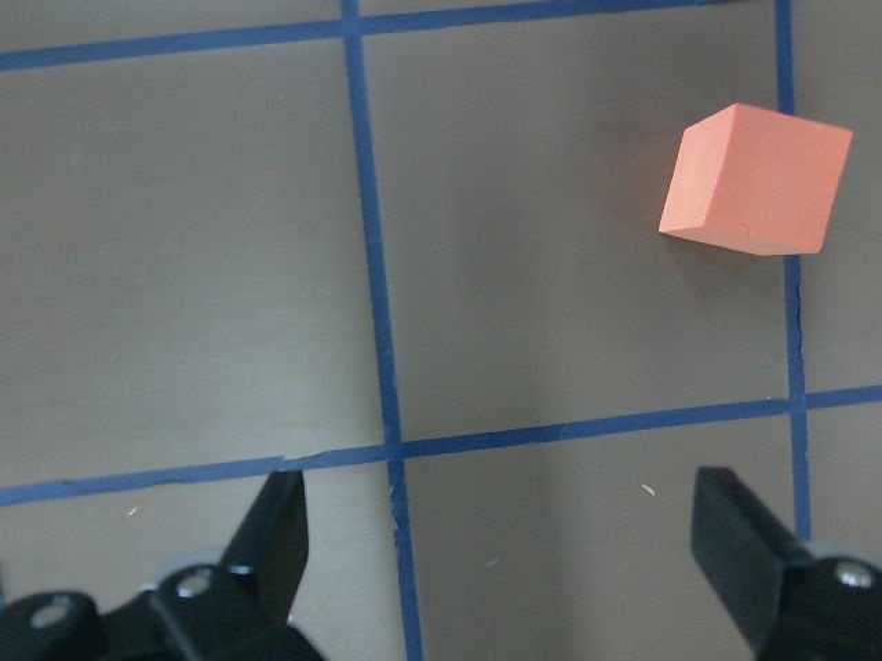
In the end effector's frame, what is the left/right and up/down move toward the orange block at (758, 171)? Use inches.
The gripper should go 5.3 inches right and 3.2 inches up.
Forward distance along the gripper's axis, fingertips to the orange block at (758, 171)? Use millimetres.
177 millimetres more.
